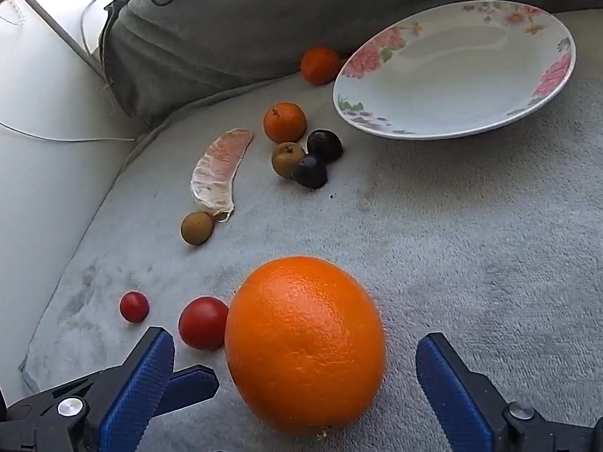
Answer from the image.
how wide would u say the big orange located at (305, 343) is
60 mm, roughly.

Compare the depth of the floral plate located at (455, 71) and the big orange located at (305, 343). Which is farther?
The floral plate is more distant.

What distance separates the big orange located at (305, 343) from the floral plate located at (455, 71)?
I get 228 mm.

